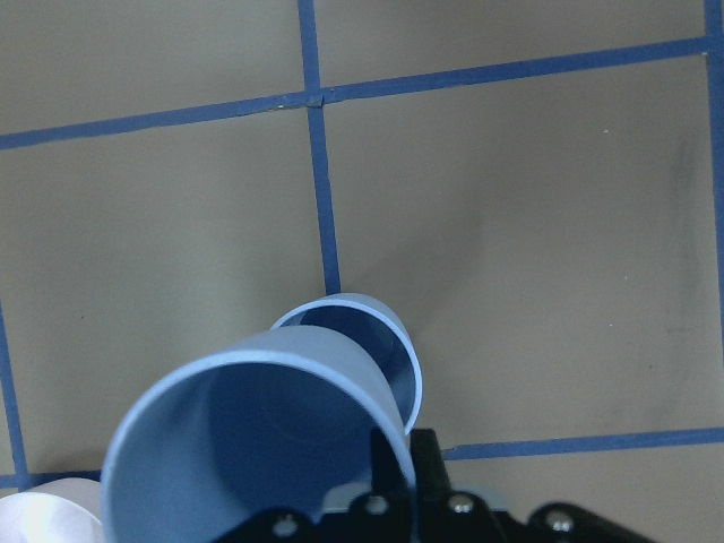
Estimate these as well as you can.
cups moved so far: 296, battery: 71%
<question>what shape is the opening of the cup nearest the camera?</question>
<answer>its opening is round.</answer>
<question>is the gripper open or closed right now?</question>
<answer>closed on the cup's side</answer>
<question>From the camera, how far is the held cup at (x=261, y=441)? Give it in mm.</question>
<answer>221</answer>
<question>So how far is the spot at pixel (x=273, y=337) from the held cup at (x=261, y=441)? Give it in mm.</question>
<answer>62</answer>
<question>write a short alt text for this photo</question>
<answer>a robot gripper with a light blue cup above a surface marked with blue lines, with other cups nearby.</answer>
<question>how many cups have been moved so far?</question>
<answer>296 cups</answer>
